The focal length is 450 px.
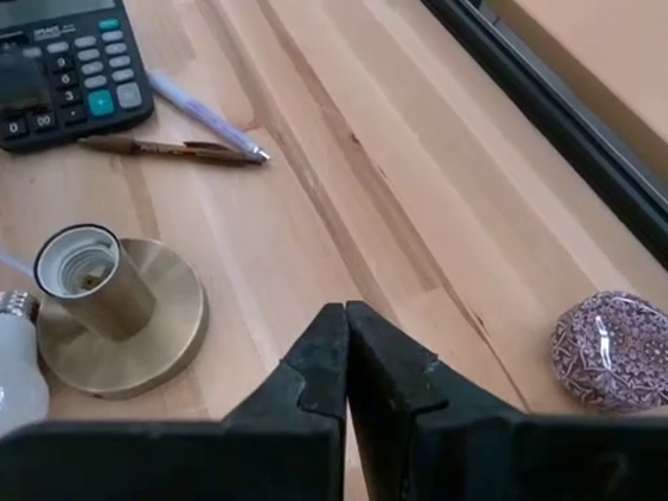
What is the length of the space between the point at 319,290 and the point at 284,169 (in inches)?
3.99

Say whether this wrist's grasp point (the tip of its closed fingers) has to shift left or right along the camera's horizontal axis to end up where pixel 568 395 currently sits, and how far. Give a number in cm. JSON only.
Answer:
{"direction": "right", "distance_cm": 13.2}

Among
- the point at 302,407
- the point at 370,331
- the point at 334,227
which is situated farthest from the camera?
the point at 334,227

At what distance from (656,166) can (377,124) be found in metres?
0.220

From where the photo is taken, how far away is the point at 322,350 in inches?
3.06

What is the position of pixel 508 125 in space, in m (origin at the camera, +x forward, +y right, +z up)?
(0.374, 0.140, 0.100)

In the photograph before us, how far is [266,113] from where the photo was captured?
1.195 feet

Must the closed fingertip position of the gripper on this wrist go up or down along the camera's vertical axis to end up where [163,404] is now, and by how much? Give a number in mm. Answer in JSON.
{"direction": "down", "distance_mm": 68}

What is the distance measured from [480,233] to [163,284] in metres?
0.215

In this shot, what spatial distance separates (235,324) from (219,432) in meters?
0.248

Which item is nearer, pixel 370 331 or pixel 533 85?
pixel 370 331

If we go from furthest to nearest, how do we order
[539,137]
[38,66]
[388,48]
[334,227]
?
[388,48] → [539,137] → [334,227] → [38,66]

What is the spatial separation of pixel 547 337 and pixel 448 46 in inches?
10.84

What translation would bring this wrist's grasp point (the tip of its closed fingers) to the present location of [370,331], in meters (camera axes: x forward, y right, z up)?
(-0.024, 0.003, 0.003)

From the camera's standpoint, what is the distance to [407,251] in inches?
12.19

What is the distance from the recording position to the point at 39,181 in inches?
12.50

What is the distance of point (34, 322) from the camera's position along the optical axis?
0.251 metres

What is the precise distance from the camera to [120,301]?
0.223m

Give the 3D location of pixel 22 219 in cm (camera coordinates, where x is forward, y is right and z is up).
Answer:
(30.1, -21.7, 2.2)

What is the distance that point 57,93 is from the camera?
33.7 cm

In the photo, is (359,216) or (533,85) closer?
(359,216)

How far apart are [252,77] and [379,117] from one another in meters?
0.114

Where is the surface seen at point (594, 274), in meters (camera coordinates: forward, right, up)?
(0.312, 0.174, -0.016)

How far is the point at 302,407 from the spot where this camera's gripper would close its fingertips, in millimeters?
50

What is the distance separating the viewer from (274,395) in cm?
6.3

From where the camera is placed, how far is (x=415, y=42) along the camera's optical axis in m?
0.419

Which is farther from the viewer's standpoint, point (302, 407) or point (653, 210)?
point (653, 210)
